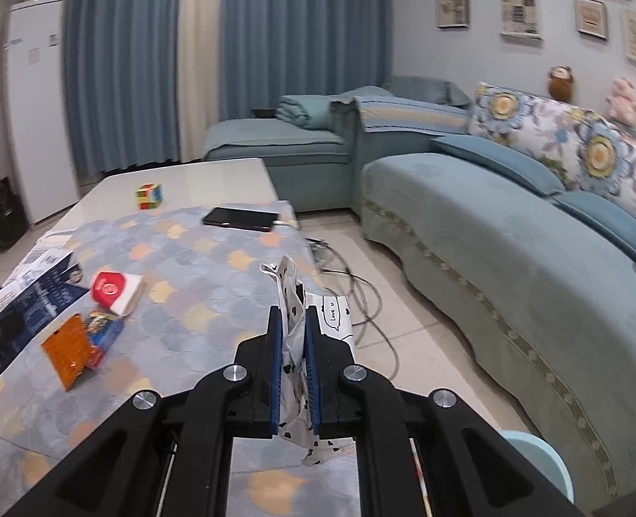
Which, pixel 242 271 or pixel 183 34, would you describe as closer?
pixel 242 271

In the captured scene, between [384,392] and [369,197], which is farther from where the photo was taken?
[369,197]

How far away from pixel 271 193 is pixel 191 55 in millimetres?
1767

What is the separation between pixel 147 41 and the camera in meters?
1.443

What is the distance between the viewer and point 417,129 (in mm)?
1203

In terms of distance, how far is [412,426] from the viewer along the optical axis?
0.065 metres

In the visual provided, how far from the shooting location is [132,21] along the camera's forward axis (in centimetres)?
128.2

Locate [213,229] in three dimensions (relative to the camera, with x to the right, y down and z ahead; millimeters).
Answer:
(-219, -61, 584)

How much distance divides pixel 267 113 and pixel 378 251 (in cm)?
130.0

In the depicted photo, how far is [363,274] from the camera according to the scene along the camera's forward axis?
3.803ft

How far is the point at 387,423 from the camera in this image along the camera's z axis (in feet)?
0.189

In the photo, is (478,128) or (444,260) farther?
(478,128)

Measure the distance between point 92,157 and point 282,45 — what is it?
70.27 inches

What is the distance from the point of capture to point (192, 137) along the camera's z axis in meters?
1.994

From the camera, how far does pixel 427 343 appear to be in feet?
2.822

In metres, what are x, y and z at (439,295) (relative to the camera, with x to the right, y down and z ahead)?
(0.411, 0.127, 0.919)

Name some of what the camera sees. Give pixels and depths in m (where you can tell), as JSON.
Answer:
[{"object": "patterned tablecloth", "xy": [200, 299], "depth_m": 0.407}, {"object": "orange wrapper", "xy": [71, 356], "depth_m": 0.251}, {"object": "puzzle cube", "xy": [149, 196], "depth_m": 0.680}, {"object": "colourful wrapper", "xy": [104, 332], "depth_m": 0.301}, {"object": "black phone", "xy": [243, 219], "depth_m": 0.618}, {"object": "crumpled white wrapper", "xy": [288, 280]}]

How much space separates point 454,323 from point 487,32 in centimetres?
172.7
